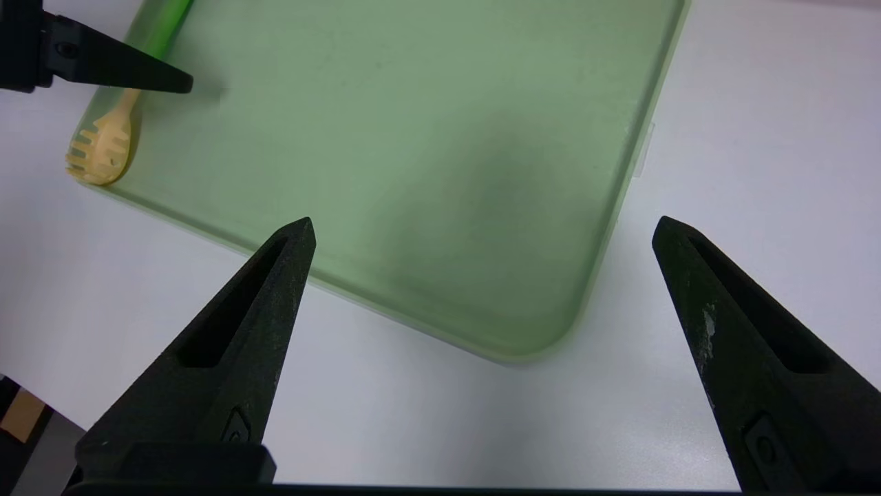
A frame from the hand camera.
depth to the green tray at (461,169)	25.0 cm.
